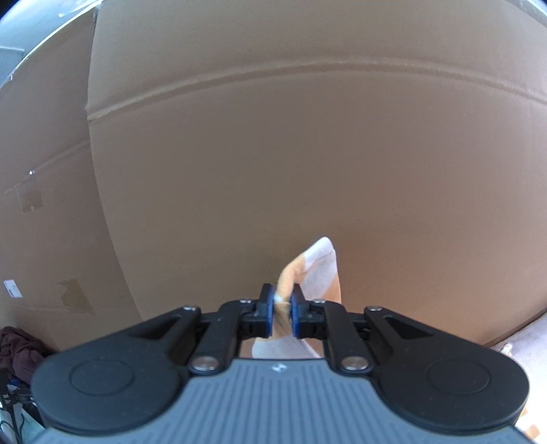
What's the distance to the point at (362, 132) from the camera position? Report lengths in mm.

I'd say 156 mm.

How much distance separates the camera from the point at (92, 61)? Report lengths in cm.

I'd say 12.2 cm.

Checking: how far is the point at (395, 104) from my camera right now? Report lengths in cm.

The depth is 14.7 cm.

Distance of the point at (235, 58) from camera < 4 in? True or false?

False

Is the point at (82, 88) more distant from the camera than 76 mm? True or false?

True

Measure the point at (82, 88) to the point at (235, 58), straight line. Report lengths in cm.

Around 12.4 cm.

